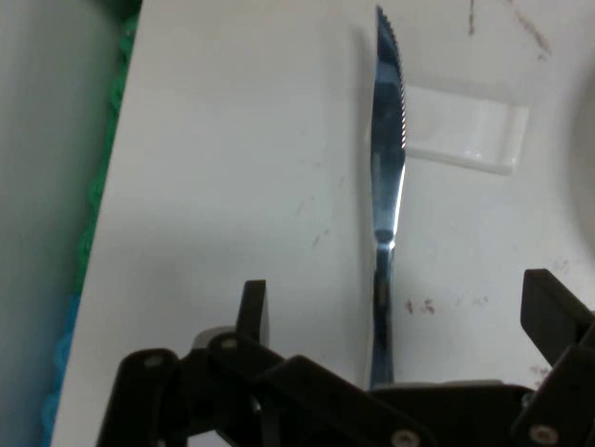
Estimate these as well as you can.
What's the range from the camera to the spot at (17,10)? Answer: 0.450 m
What depth would a depth sensor at the camera report for the spot at (404,141)? Answer: 0.287 m
distance camera the spot at (182,180) Answer: 0.318 m
Looking from the camera, how much further away is the spot at (111,17) than the spot at (16,48)? Answer: 0.121 m
i need the depth for the spot at (337,302) Answer: 0.295 m
